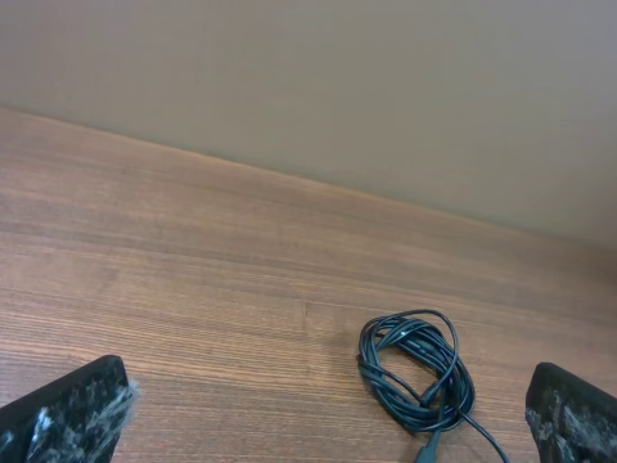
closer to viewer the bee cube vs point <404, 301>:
bee cube not found
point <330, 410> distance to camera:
12 inches
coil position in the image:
<417, 368>
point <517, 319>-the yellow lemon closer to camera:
yellow lemon not visible
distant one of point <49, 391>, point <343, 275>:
point <343, 275>
